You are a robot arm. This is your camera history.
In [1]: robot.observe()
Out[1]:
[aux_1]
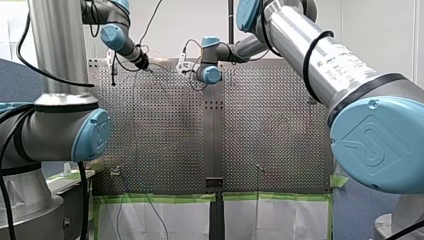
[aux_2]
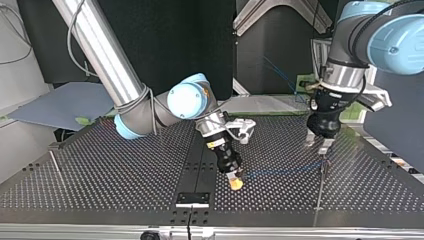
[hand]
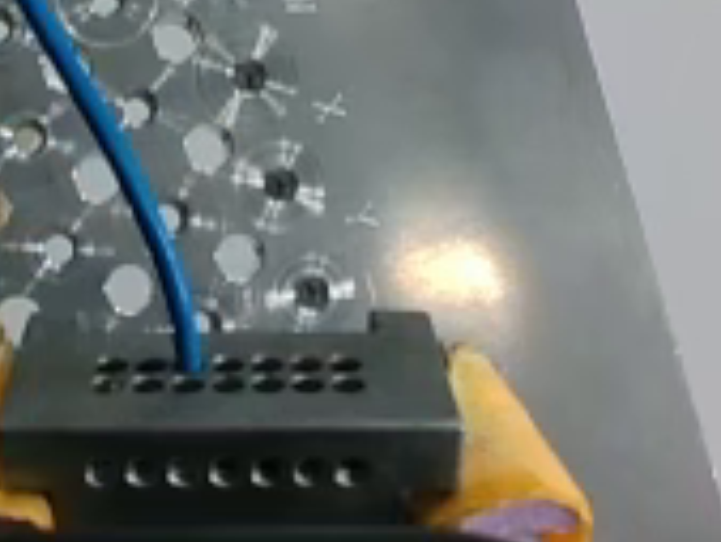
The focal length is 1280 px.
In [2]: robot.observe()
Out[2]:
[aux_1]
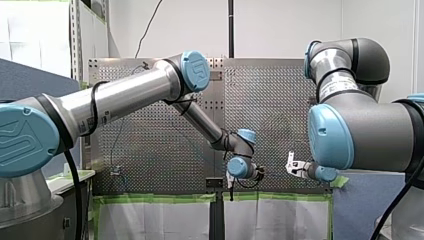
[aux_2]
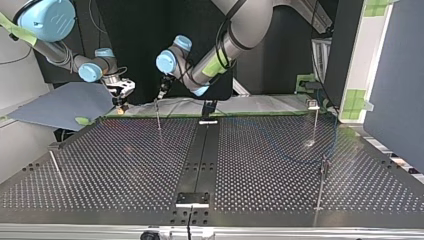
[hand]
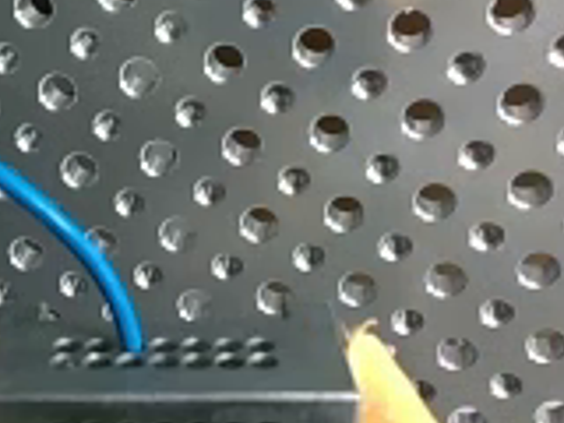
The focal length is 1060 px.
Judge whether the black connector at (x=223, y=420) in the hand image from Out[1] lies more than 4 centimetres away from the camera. yes
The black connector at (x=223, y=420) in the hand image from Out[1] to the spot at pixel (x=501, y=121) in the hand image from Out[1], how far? 14.0 centimetres
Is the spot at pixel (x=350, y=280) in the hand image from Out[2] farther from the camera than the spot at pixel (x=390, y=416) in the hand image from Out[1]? yes
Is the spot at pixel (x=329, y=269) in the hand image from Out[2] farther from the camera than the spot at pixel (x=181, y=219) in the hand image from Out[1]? yes
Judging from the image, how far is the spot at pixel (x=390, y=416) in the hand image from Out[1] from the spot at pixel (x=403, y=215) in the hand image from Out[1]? 12.4 centimetres
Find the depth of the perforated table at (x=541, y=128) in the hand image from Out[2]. 23.7 centimetres
